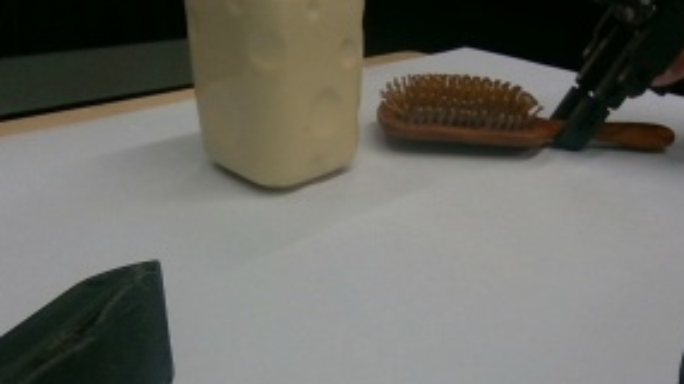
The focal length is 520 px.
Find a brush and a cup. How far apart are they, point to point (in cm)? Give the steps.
Brush: pixel (464, 109), depth ≈ 39.8 cm
Cup: pixel (277, 25), depth ≈ 26.6 cm
Difference in the image plane ≈ 11.8 cm
Depth difference = 39.8 - 26.6 = 13.2 cm
Total distance = sqrt(difference in the image plane^2 + depth difference^2) = sqrt(11.8^2 + 13.2^2) = 17.7 cm
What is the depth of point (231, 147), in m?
0.32
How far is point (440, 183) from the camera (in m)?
0.35
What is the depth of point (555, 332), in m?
0.23
